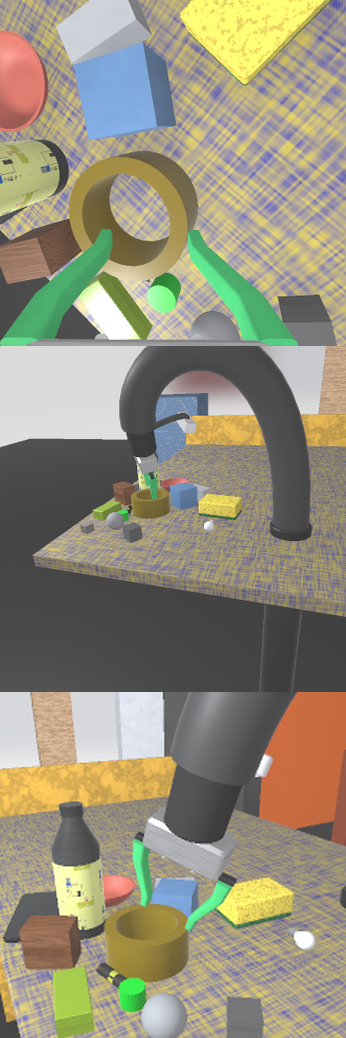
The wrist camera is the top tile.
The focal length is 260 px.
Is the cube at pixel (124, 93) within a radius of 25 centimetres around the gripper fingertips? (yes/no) yes
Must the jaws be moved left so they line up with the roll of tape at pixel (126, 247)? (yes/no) yes
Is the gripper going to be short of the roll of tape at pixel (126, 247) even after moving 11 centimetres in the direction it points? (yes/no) no
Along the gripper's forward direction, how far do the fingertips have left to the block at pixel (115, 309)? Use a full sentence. Moving straight along its axis, the tool tip reaches the level of the block at pixel (115, 309) after 0.040 metres.
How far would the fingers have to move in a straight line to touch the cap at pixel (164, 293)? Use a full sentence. Measured at the fingertips, my distance to the cap at pixel (164, 293) is 0.086 metres.
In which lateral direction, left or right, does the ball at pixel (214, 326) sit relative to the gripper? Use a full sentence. Aligning the TCP with the ball at pixel (214, 326) requires a shift to the right.
